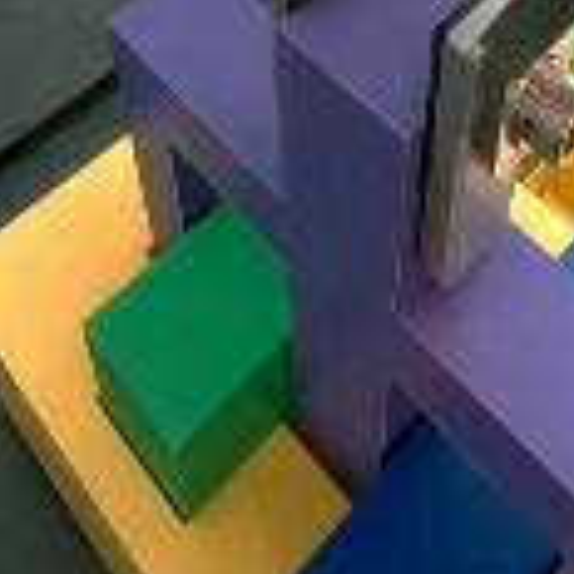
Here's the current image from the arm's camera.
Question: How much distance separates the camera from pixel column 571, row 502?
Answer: I'd estimate 5.1 inches.

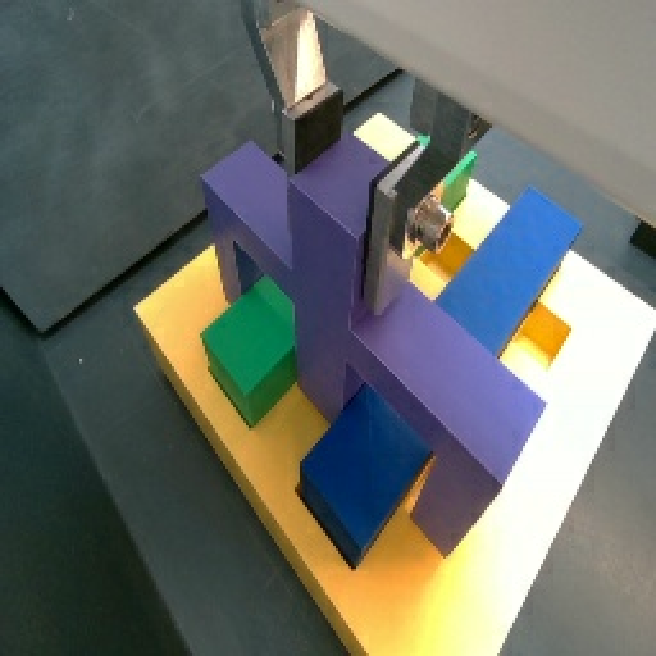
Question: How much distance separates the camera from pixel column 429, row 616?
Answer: I'd estimate 6.7 inches.

